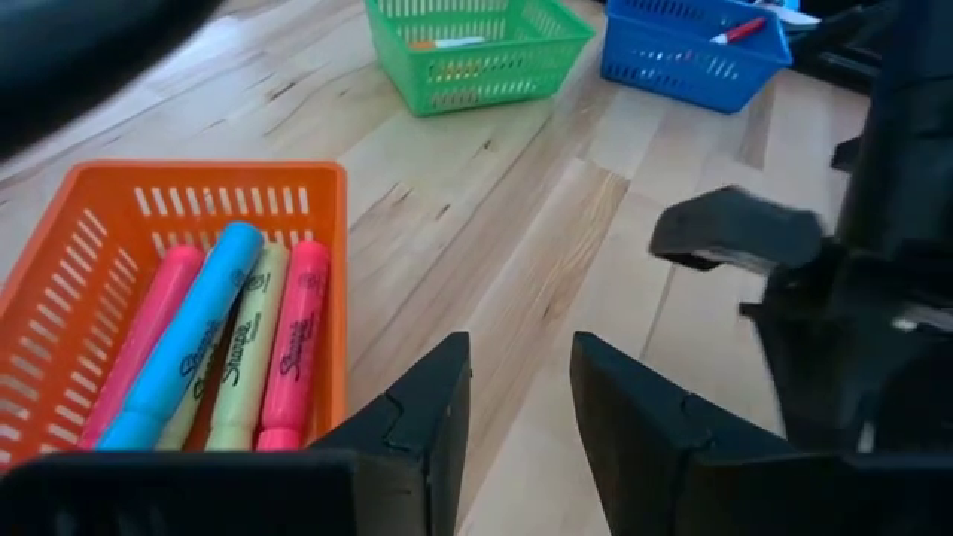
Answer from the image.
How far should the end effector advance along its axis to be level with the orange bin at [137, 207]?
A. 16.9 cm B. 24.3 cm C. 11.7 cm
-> C. 11.7 cm
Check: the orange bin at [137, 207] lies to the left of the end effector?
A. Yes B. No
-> A. Yes
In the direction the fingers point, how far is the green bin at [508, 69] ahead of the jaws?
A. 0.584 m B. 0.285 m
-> B. 0.285 m
